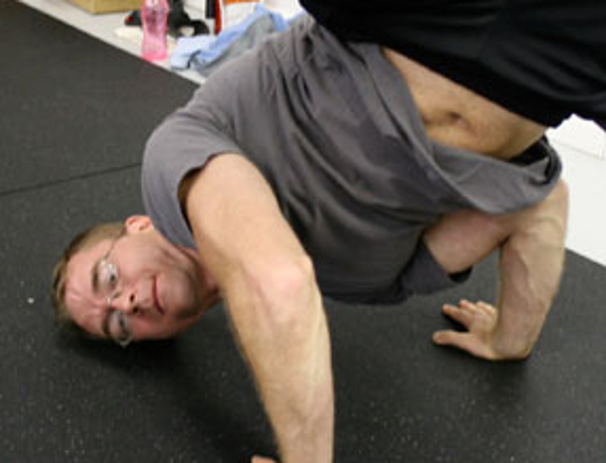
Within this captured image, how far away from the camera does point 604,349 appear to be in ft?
6.99

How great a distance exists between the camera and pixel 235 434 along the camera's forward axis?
1.88 metres

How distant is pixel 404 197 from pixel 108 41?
2523 mm

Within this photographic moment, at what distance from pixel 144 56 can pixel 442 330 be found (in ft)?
6.40

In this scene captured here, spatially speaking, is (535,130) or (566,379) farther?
(566,379)

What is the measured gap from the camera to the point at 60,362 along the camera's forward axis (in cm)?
208

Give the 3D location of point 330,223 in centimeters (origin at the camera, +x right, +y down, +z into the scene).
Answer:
(4, -1, 174)

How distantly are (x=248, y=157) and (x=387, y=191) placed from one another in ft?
0.72

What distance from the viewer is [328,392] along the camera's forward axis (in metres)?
1.57

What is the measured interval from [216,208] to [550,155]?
58 centimetres

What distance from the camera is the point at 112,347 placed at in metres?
2.13

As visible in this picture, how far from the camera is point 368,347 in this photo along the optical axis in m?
2.15

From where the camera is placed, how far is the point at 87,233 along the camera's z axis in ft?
6.64

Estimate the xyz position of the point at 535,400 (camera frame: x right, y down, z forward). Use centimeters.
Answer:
(40, 29, 198)

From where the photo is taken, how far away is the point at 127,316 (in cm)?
197

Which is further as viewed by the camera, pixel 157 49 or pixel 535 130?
pixel 157 49

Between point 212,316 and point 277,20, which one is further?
point 277,20

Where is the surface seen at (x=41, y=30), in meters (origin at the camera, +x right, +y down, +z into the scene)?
(-0.94, -0.72, 4.09)

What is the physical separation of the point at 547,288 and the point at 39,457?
876 millimetres

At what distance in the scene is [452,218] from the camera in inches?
73.3

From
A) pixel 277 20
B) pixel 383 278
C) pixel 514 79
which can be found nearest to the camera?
pixel 514 79

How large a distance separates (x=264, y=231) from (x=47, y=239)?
109 cm

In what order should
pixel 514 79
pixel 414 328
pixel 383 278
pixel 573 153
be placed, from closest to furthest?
pixel 514 79
pixel 383 278
pixel 414 328
pixel 573 153
